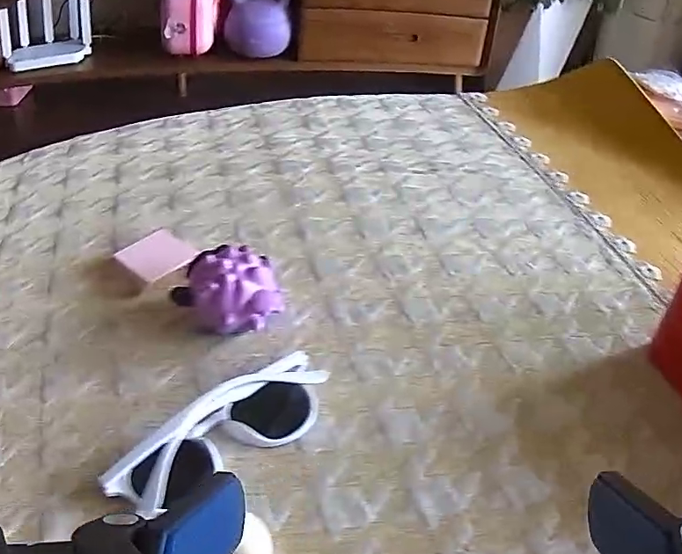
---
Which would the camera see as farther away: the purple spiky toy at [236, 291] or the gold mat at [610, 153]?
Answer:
gold mat
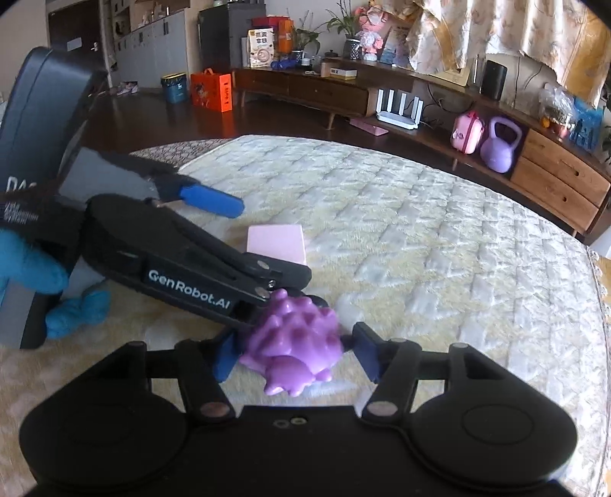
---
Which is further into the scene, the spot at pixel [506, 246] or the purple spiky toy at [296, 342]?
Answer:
spot at pixel [506, 246]
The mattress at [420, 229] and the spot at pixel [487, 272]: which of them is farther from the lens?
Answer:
mattress at [420, 229]
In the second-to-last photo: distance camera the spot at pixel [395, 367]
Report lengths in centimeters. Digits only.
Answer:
36.3
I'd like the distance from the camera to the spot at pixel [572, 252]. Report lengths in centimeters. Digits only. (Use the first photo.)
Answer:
46.9
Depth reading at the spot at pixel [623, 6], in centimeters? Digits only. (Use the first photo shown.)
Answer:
168.3
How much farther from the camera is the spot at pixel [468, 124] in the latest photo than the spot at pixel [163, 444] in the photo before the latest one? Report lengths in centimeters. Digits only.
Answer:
78.0
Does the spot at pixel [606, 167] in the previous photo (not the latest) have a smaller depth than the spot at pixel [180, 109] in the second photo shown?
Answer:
yes
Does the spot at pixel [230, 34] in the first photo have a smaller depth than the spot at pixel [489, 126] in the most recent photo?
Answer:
no
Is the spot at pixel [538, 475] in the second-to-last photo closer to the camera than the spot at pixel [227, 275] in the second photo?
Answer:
no
